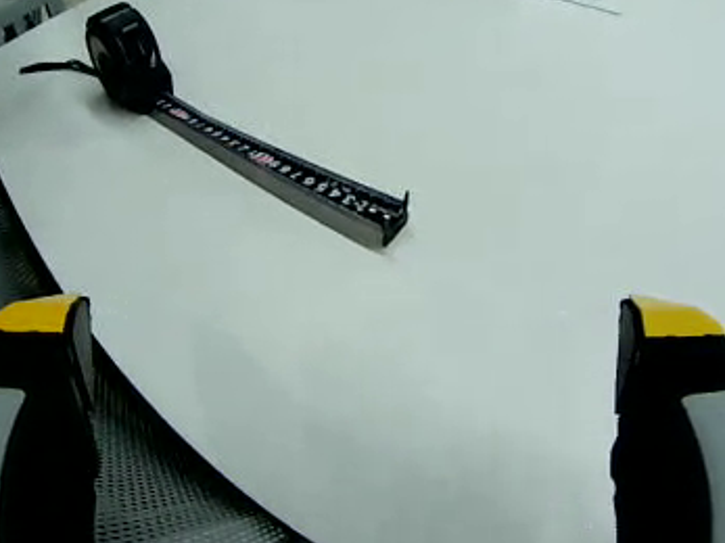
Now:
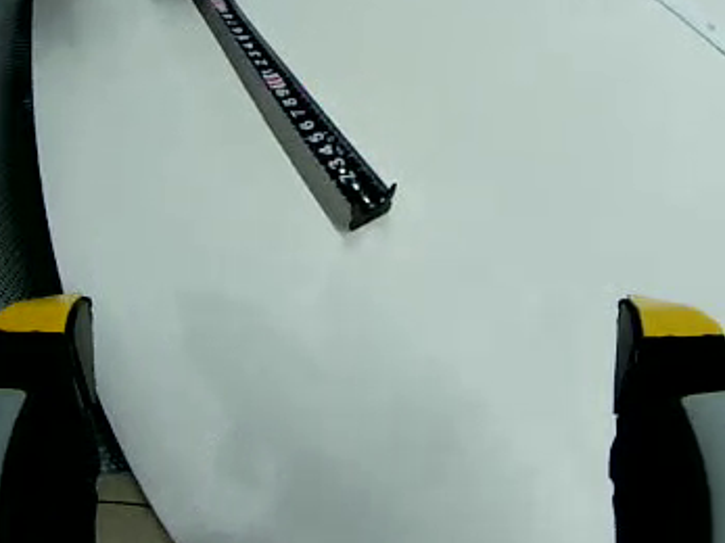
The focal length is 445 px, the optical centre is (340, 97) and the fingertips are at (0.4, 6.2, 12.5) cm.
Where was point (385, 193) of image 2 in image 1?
[400, 205]
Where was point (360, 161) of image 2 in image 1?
[368, 190]
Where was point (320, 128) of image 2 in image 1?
[321, 179]
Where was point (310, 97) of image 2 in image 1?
[300, 159]
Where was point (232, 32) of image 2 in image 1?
[203, 132]
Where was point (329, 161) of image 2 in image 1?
[342, 200]
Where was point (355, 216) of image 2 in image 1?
[385, 232]
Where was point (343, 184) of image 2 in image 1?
[363, 212]
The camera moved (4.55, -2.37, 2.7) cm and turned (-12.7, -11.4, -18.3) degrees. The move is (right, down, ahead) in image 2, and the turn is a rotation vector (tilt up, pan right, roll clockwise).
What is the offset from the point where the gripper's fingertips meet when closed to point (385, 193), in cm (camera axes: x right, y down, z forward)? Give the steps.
Same point in image 1: (400, 205)
Lens distortion: small
Without the rotation = (400, 205) rotated by (12.7, 11.4, 18.3) degrees = (467, 135)
Parallax in x = 467 - 385 = 82 px
Pixels from centre = 467 - 340 = 127 px
Depth = (focal length * move right - pixels from centre * move ahead) / parallax = (445 * 4.55 - 127 * 2.7) / 82 = (2024.75 - 342.9) / 82 = 1681.85 / 82 = 20.5 cm
Right of the camera = (x - centre x) * depth / focal length = (385 - 340) * 20.5 / 445 = 2.1 cm
Down from the camera = (y - centre y) * depth / focal length = (193 - 97) * 20.5 / 445 = 4.4 cm
Offset = (right, down, depth) - fingertips = (2.1, 4.4, 20.5) - (0.4, 6.2, 12.5) = (1.7, -1.8, 8.0) cm
Between the fingers? no
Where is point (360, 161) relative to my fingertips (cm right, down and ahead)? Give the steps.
Same point in image 1: (368, 190)
Lens distortion: small
Without the rotation = (368, 190) rotated by (12.7, 11.4, 18.3) degrees = (441, 111)
Parallax in x = 441 - 360 = 81 px
Pixels from centre = 441 - 340 = 101 px
Depth = (focal length * move right - pixels from centre * move ahead) / parallax = (445 * 4.55 - 101 * 2.7) / 81 = (2024.75 - 272.7) / 81 = 1752.05 / 81 = 21.6 cm
Right of the camera = (x - centre x) * depth / focal length = (360 - 340) * 21.6 / 445 = 1.0 cm
Down from the camera = (y - centre y) * depth / focal length = (161 - 97) * 21.6 / 445 = 3.1 cm
Offset = (right, down, depth) - fingertips = (1.0, 3.1, 21.6) - (0.4, 6.2, 12.5) = (0.6, -3.1, 9.1) cm
Between the fingers? no
